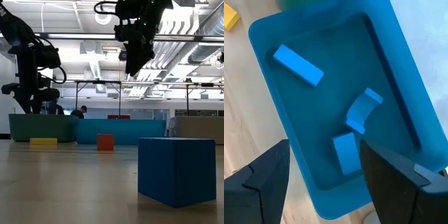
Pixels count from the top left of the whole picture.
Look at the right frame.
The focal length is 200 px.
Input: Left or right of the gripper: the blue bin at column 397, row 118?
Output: Right
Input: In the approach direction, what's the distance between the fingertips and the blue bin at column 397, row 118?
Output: 200 mm
